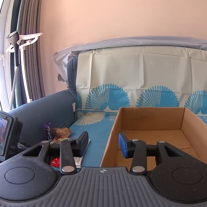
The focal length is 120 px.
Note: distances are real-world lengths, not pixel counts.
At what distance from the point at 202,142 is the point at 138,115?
0.272m

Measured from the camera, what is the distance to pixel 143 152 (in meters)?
0.074

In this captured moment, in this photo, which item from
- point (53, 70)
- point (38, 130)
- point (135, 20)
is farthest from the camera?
point (53, 70)

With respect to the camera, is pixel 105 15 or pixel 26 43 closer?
pixel 26 43

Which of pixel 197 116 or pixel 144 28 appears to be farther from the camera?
pixel 144 28

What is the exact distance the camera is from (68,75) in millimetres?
740

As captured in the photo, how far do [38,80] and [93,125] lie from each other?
76.0 cm

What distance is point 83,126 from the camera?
61.5cm

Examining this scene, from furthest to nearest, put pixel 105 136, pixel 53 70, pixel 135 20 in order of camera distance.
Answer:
1. pixel 53 70
2. pixel 135 20
3. pixel 105 136

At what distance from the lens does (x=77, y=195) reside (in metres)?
0.038

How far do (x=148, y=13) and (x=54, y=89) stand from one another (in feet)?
3.406

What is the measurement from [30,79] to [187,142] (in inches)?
45.30

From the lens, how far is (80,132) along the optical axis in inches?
21.63

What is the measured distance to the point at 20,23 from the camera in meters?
0.654

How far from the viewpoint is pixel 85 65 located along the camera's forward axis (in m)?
0.720

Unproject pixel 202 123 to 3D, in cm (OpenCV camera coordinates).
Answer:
(30.7, 6.0, 27.1)

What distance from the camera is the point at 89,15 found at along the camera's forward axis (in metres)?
0.775

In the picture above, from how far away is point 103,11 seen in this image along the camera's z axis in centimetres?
74.5

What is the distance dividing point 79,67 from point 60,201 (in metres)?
0.762

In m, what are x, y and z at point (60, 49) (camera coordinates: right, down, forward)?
(-0.376, -0.471, 0.916)

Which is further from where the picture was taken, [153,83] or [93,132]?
[153,83]

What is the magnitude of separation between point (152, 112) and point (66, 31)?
0.937 meters

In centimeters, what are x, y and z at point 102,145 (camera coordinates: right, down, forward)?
(-0.3, 16.3, 44.9)
